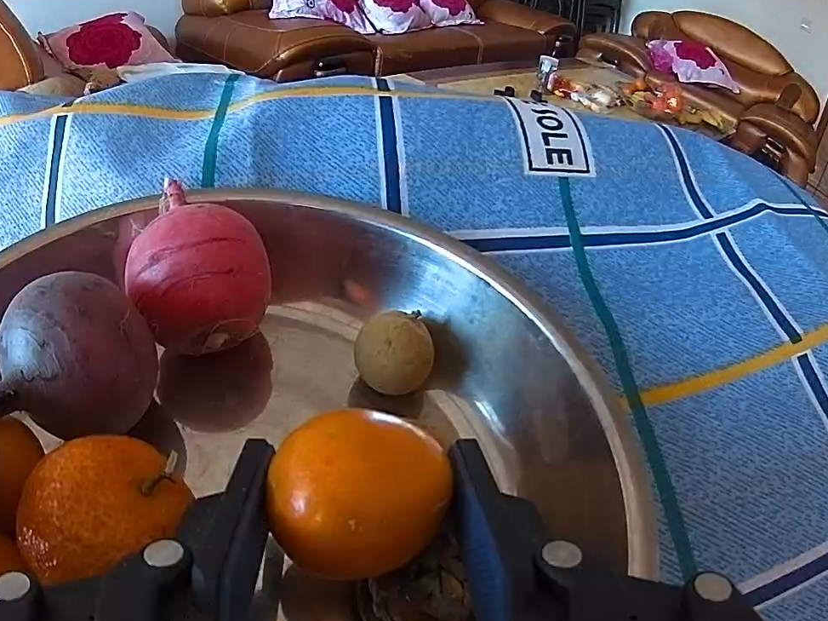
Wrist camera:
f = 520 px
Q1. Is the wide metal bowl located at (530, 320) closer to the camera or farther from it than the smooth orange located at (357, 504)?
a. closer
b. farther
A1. b.

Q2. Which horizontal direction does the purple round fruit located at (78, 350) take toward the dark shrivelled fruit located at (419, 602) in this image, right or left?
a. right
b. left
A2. a.

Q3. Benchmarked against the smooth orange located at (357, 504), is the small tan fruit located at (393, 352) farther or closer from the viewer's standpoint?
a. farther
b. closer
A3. a.

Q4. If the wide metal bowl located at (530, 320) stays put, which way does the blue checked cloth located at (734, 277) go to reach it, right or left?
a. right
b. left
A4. b.

